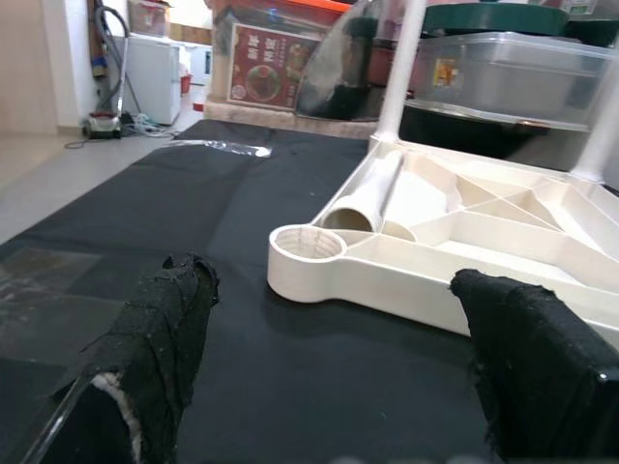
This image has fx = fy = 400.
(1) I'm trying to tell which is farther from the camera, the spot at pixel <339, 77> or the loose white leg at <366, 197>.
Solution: The spot at pixel <339, 77>
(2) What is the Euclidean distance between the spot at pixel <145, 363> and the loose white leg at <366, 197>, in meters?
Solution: 0.30 m
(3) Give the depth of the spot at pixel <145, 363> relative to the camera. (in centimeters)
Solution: 6 cm
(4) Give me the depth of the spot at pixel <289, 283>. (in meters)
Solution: 0.27 m
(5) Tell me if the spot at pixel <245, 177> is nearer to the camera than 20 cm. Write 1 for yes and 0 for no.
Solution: 0
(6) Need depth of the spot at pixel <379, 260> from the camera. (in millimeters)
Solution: 304 mm
